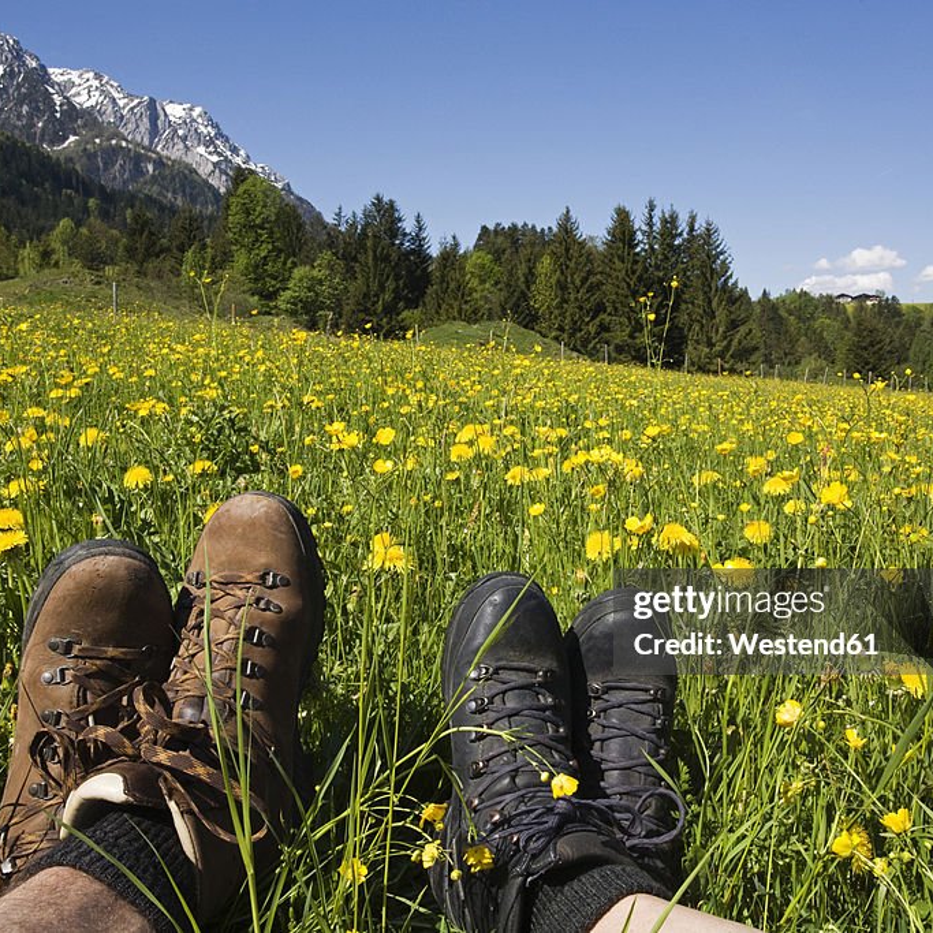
Of the pair the surface at <635, 642> and the brown hiking boot near <228, 698>, the one farther out is the surface at <635, 642>.
From the viewpoint of this photo, the black hiking boot near <629, 724> is 66.9 centimeters away.
The distance from the camera to the surface at <150, 619> comes out to 67.2 centimeters.
The distance between the lens and the surface at <258, 547> is 71.5 centimeters.
The estimated depth of the surface at <503, 538> from the camera is 92.7 centimeters.
